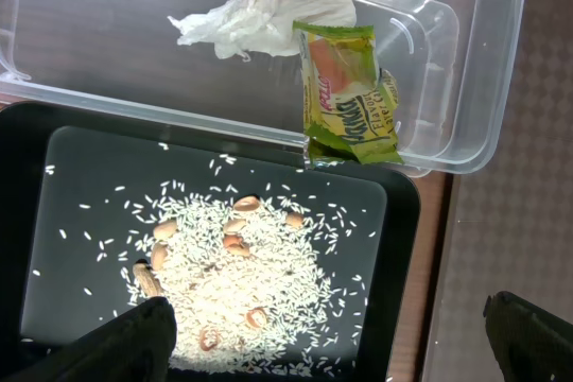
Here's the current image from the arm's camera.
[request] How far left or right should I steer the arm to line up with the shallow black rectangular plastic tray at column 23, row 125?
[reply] Left by 18.6 centimetres.
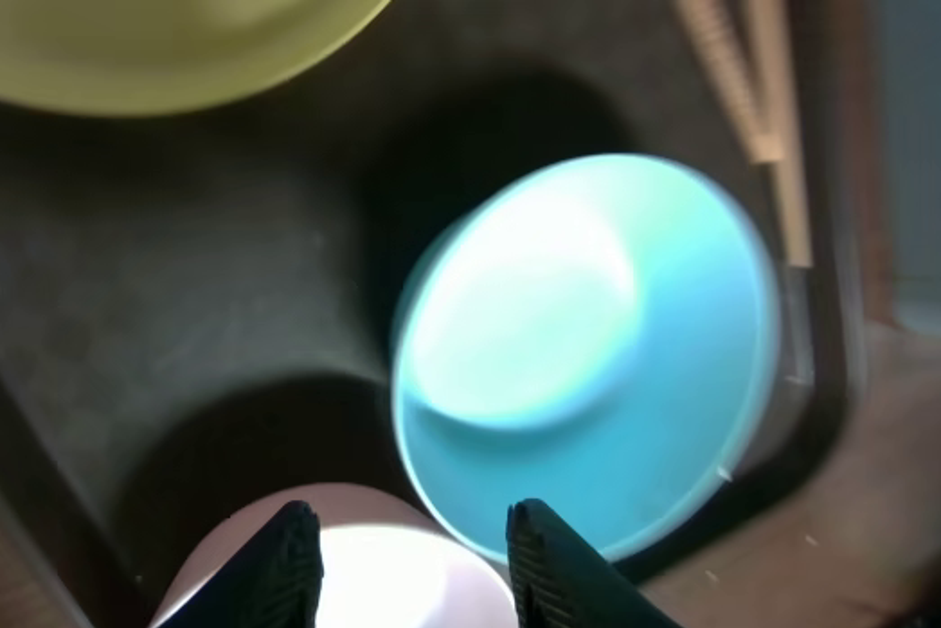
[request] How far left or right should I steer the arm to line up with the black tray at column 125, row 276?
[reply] Left by 7.9 centimetres.
